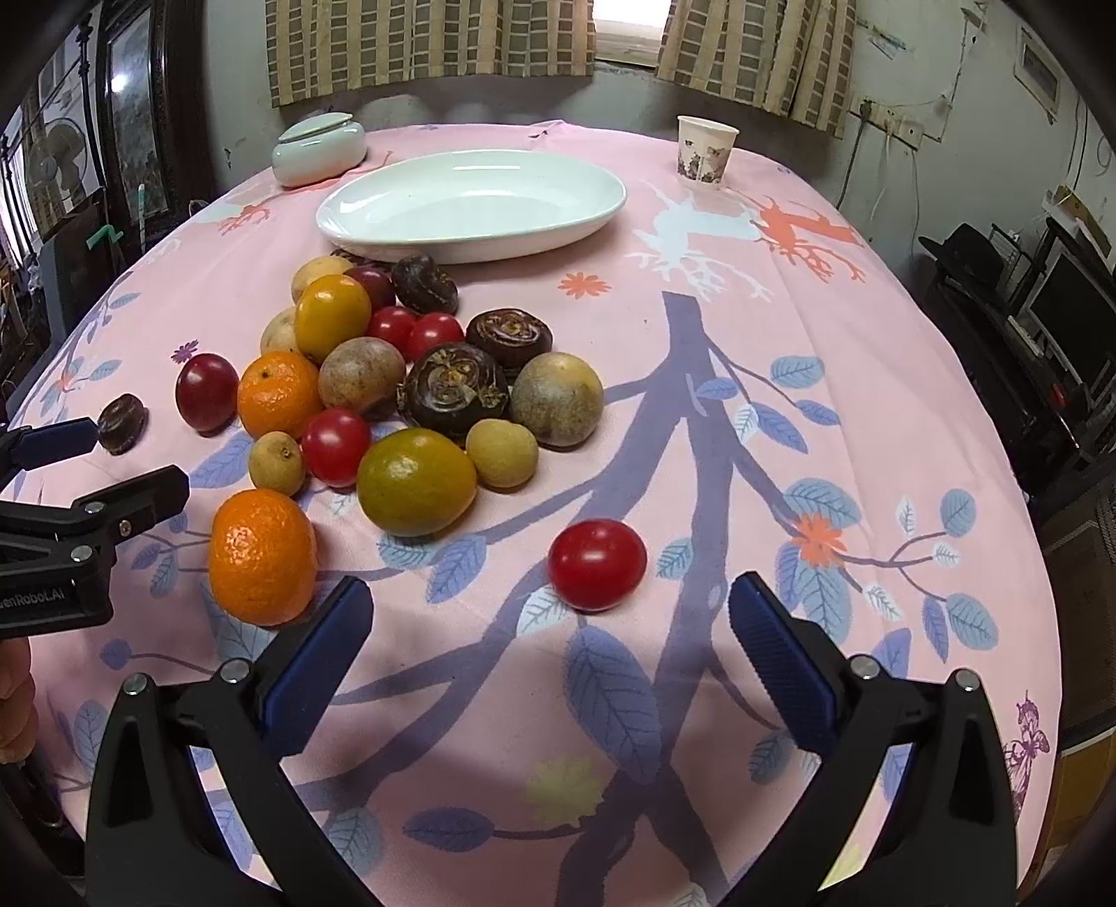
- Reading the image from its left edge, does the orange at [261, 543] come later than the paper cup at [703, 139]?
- no
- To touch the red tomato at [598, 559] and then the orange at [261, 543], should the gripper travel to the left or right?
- left
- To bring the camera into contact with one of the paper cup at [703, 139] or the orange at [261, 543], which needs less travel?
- the orange
